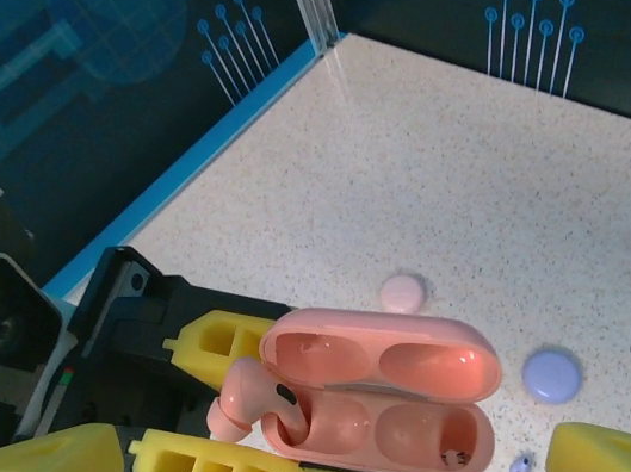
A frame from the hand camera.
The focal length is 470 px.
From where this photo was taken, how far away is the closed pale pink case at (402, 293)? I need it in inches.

19.7in.

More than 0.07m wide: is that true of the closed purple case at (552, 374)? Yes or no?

No.

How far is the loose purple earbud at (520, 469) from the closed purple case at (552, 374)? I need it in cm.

8.8cm.

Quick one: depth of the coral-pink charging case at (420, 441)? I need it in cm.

12.1cm.

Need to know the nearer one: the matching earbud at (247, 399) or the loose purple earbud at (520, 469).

The matching earbud.

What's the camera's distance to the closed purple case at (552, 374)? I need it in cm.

42.0cm.

